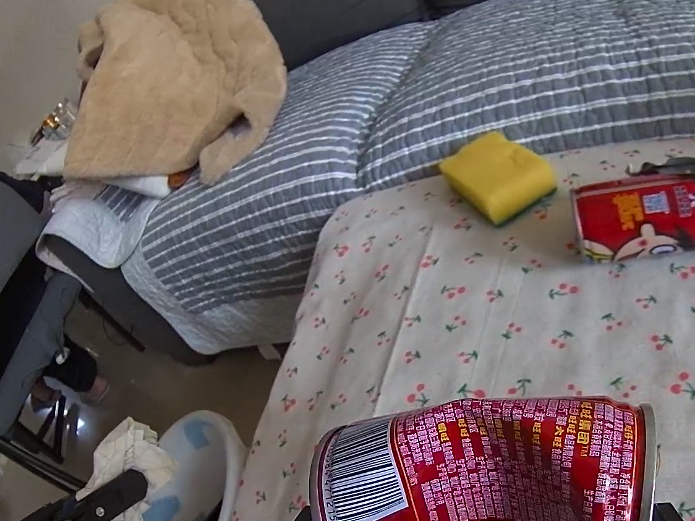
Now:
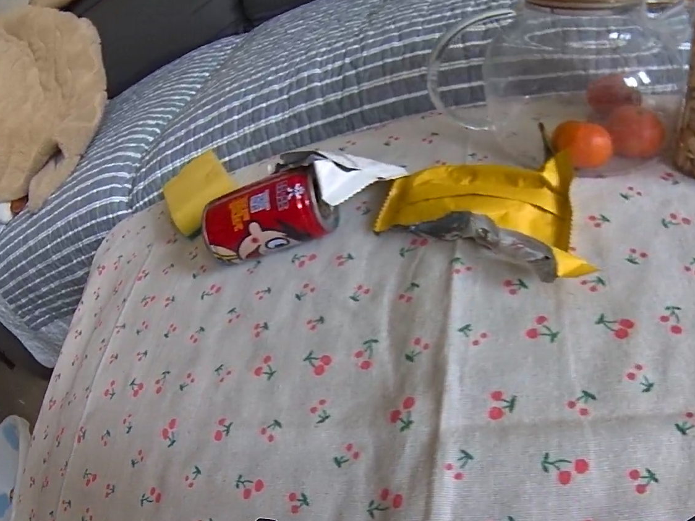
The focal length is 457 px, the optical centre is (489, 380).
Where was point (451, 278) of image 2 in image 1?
out of view
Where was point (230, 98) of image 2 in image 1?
[496, 80]
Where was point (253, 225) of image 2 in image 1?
[647, 226]
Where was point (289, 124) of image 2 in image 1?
[588, 118]
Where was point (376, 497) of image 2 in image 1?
out of view
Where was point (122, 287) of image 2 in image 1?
[391, 272]
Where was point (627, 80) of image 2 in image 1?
out of view
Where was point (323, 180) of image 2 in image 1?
out of view
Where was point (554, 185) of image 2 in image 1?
out of view
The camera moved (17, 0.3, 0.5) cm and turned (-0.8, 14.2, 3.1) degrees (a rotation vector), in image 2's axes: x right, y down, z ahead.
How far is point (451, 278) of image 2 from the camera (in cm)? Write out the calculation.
Same point in image 1: out of view, so can't triangulate
Depth ~ 23.5 cm
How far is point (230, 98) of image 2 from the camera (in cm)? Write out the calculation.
Same point in image 1: (496, 80)
Lens distortion: too large to triangulate
Depth ~ 34.9 cm
